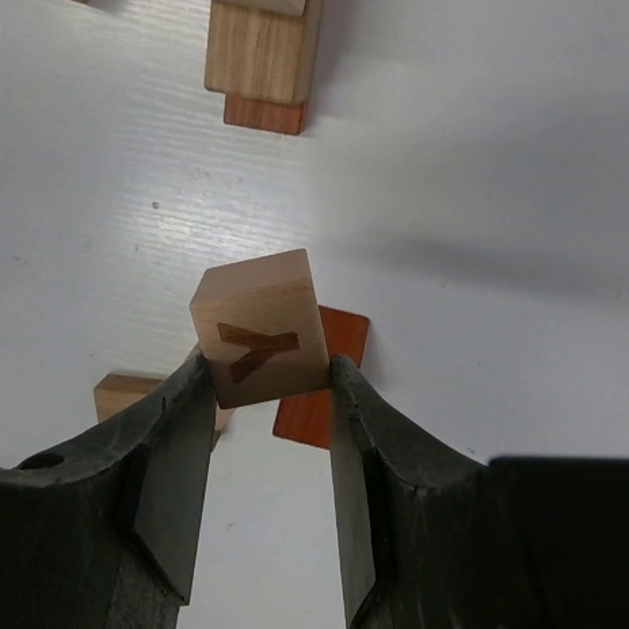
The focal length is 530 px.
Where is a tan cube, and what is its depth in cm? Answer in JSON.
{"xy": [256, 328], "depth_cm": 12.8}
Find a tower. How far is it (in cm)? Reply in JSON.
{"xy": [260, 53], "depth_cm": 16.2}
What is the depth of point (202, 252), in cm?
23.7
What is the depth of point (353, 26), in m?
0.194
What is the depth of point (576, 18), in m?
0.182
